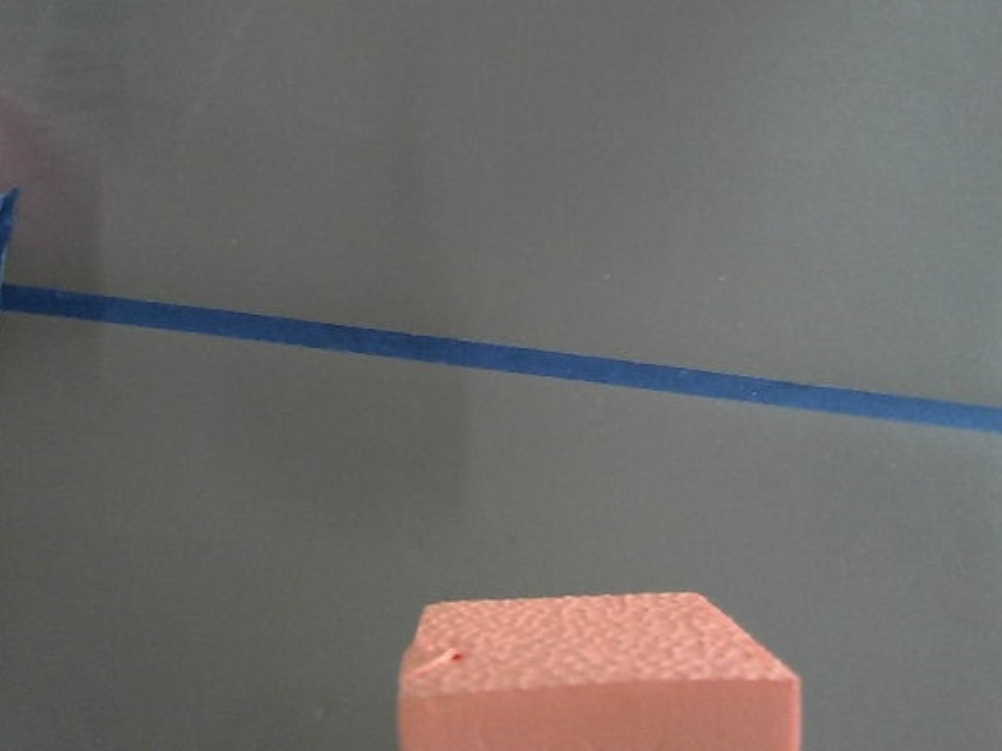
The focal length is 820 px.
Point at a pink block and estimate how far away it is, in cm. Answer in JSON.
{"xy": [612, 695], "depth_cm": 11.3}
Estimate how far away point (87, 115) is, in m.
0.304
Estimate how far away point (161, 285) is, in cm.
29.9
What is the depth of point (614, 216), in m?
0.304
